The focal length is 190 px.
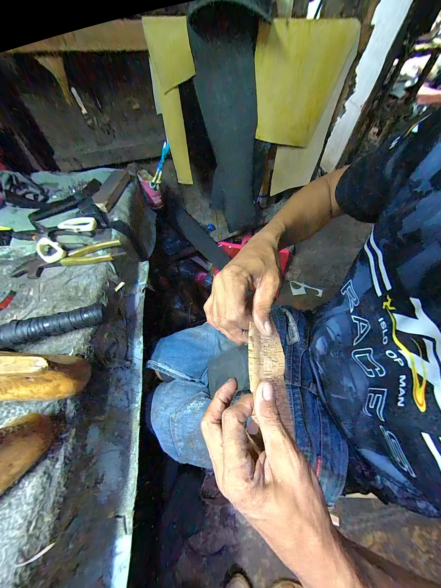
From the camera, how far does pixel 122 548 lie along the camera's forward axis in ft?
0.879

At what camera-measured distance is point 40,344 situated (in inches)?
11.69

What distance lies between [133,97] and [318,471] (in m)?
0.938

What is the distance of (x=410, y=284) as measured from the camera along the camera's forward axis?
0.186 metres

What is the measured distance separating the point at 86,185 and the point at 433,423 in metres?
0.806

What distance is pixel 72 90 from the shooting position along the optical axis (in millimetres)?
513

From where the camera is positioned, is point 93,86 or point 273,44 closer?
point 273,44

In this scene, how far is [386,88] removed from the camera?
50.04 inches

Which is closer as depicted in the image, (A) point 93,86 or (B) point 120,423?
(B) point 120,423

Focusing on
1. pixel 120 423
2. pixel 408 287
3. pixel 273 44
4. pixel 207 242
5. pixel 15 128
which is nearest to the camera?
pixel 408 287

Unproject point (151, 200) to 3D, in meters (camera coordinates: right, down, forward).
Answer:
(-0.239, -0.324, 0.655)

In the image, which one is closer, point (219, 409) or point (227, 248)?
point (219, 409)

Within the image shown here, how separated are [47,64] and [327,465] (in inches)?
38.33

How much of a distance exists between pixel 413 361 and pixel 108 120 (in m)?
0.910

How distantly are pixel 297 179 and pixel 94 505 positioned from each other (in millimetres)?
935

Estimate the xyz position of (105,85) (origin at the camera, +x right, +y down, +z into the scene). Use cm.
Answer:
(-29.6, -53.6, 48.6)

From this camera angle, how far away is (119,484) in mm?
299

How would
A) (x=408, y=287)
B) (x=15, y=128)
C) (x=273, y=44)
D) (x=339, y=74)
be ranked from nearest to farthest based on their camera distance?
(x=408, y=287), (x=273, y=44), (x=339, y=74), (x=15, y=128)

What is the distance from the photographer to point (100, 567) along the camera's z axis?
25.2cm

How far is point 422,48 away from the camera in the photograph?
112.7cm

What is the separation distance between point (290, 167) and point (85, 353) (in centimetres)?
74.3

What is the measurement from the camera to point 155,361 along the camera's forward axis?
0.394 metres

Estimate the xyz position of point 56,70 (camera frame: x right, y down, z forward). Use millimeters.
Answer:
(-380, -518, 438)
